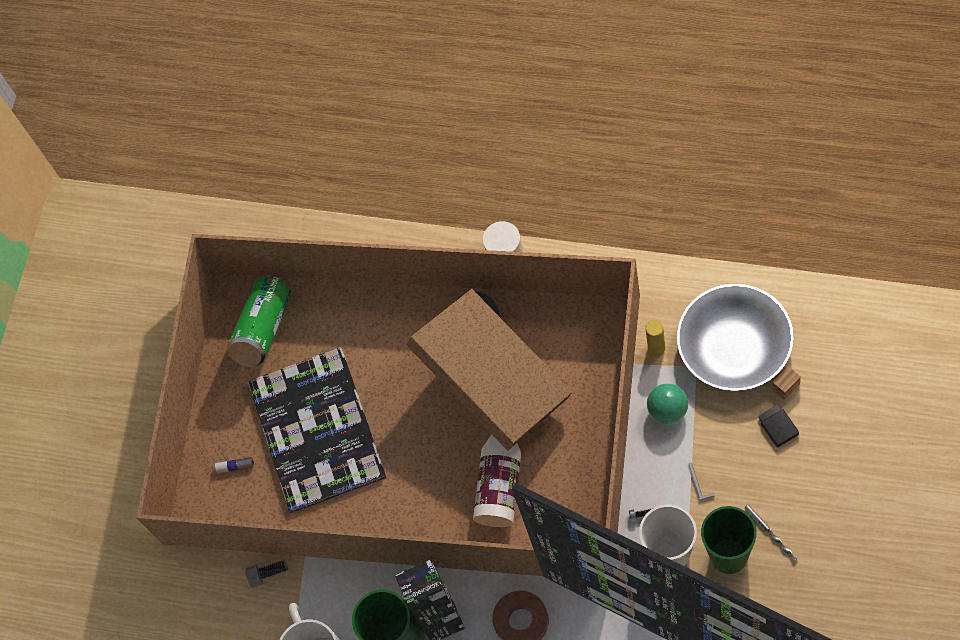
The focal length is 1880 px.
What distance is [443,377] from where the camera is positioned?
241.4 centimetres

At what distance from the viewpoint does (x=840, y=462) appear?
7.939 feet

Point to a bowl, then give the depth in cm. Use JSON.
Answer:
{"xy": [735, 337], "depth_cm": 250.1}

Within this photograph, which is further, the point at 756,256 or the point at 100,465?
the point at 756,256

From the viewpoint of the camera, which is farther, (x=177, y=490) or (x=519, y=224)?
(x=519, y=224)

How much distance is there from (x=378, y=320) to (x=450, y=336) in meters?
0.18

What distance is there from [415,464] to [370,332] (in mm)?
204

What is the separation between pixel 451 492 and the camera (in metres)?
2.47

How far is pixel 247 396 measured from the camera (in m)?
2.56

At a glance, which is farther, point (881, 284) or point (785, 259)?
point (785, 259)

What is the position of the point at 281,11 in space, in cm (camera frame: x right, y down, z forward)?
(-41.1, -63.8, 388.2)

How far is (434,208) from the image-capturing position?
3.66 meters

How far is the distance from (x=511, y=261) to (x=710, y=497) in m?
0.40

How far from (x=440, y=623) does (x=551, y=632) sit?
149 millimetres

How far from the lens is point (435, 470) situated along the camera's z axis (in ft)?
8.14

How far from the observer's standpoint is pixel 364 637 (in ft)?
7.74

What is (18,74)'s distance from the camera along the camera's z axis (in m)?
3.90

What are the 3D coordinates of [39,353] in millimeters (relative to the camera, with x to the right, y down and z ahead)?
(-617, 47, 2628)
